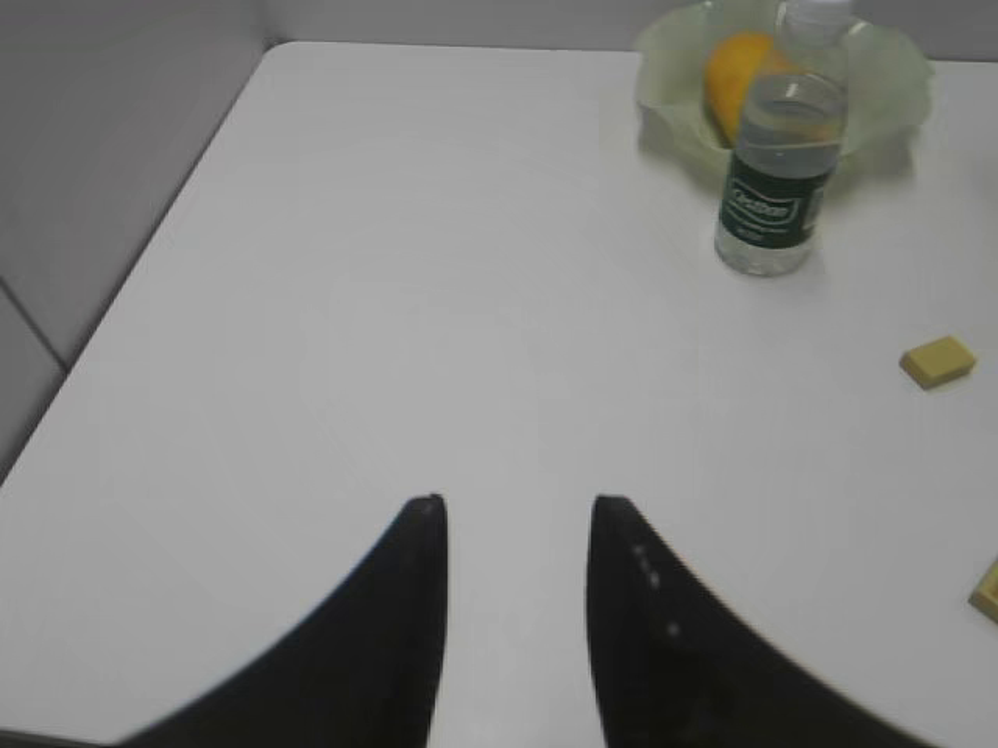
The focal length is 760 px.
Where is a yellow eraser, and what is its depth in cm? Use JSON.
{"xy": [944, 359], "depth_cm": 42.3}
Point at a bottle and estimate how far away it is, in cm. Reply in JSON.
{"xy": [785, 156], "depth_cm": 42.5}
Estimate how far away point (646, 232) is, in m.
0.519
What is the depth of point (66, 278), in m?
0.457
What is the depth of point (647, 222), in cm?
52.8
